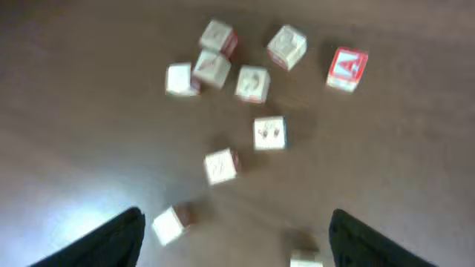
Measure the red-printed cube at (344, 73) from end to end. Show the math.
Physical size ≈ 4.3 cm
Edges: (340, 89), (353, 49)
Apparent size = √((353 − 340)² + (89 − 49)²) = 42 px
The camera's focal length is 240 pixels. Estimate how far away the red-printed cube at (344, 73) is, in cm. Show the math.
Distance = focal length × physical size / apparent size = 240 × 4.3 / 42 = 24.6 cm
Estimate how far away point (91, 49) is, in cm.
38.5
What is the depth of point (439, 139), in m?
0.24
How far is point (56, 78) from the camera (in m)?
0.40
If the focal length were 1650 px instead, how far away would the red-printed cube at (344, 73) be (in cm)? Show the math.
Distance = focal length × physical size / apparent size = 1650 × 4.3 / 42 = 168.9 cm
